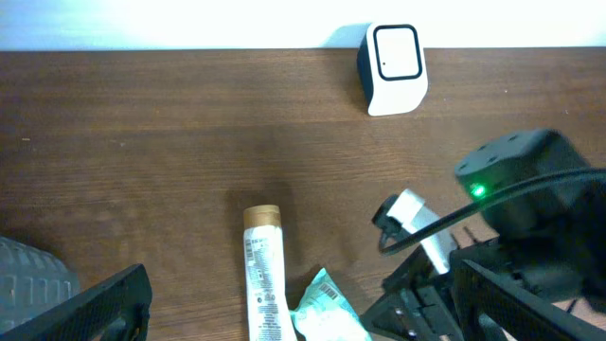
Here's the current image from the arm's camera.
In the photo, the tube at 270,323 is found to the left of the gripper.
Pointing the TCP at the tube at 270,323 means moving it in the image down.
The axial distance from the jaws to the tube at 270,323 is 16.5 cm.
